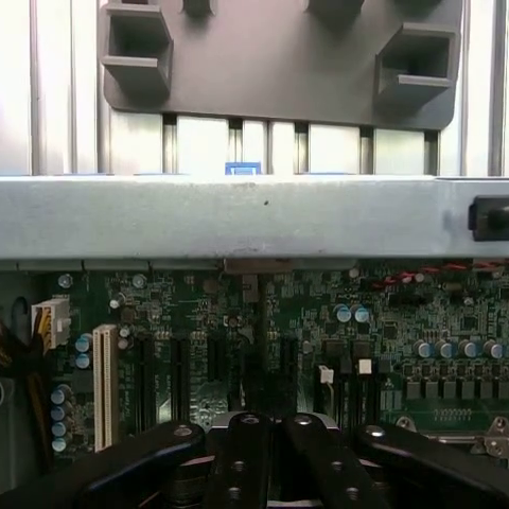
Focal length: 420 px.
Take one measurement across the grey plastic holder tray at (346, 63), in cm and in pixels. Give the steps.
True size: about 18.0 cm
Edges: (102, 64), (457, 64)
Apparent size = 457 - 102 = 355 px
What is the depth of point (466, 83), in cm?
25.1
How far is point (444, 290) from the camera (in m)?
0.235
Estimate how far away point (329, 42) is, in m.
0.246
